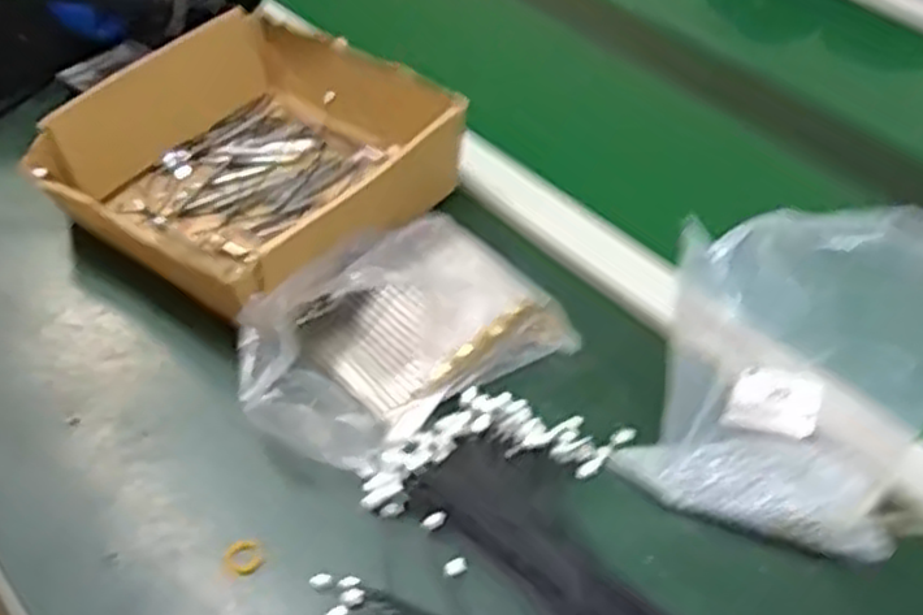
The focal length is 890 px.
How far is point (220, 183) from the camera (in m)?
0.577
